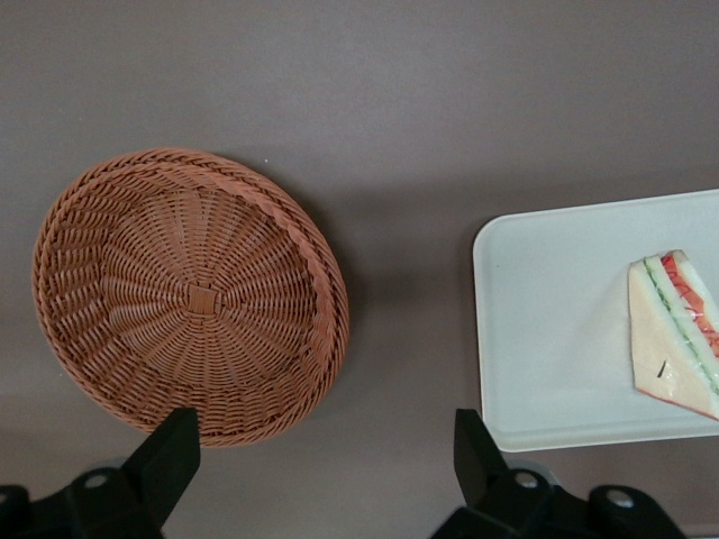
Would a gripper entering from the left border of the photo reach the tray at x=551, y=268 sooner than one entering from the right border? no
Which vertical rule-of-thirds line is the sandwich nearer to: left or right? right
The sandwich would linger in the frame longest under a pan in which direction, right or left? right
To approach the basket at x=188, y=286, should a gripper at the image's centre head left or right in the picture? left
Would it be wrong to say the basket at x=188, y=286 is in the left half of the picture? no
